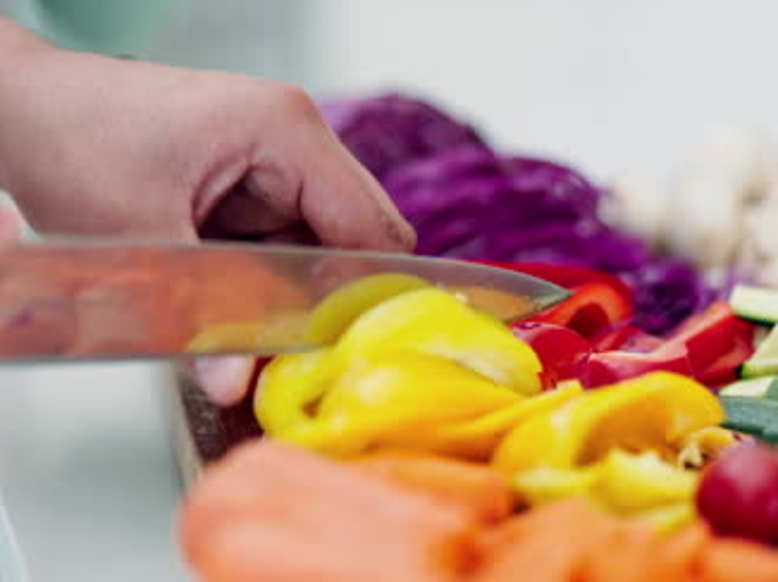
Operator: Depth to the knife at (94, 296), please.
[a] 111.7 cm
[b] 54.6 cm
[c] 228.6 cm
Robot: [b] 54.6 cm
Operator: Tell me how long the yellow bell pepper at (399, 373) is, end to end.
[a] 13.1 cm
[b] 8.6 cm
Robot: [b] 8.6 cm
